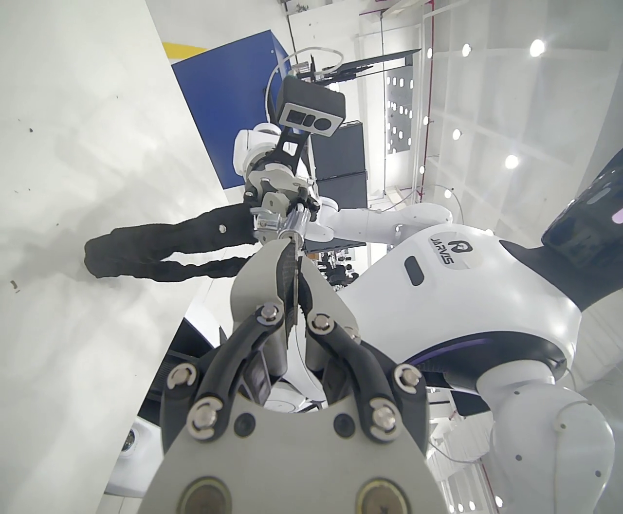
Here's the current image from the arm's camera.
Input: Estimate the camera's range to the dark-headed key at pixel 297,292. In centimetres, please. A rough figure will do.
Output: 11 centimetres
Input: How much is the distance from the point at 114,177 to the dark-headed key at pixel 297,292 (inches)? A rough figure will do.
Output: 14 inches
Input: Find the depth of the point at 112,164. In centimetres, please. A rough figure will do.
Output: 32 centimetres
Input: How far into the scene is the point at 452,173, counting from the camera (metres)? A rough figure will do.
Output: 5.53 metres
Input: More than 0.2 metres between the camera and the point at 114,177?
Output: yep
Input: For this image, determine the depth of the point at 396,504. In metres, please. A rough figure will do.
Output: 0.04 metres
